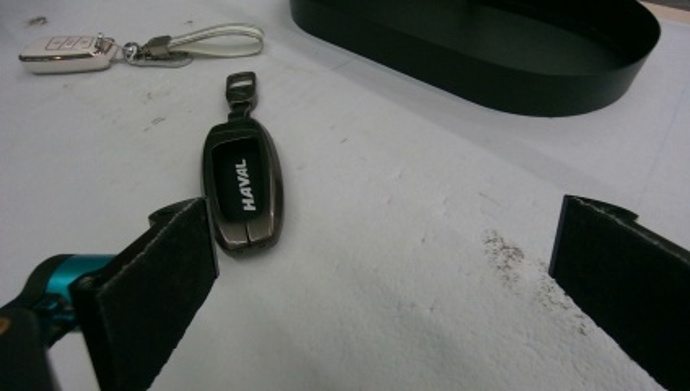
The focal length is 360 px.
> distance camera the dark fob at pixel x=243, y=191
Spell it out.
Eighteen centimetres
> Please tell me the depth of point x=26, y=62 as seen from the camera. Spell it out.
Twenty-seven centimetres
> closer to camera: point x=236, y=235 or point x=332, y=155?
Point x=236, y=235
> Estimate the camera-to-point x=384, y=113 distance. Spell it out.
Twenty-three centimetres
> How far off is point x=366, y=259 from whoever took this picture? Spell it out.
Sixteen centimetres
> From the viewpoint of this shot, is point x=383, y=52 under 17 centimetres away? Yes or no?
No
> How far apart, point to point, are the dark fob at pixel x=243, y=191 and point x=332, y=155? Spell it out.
Six centimetres
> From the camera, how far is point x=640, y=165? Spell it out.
Nineteen centimetres
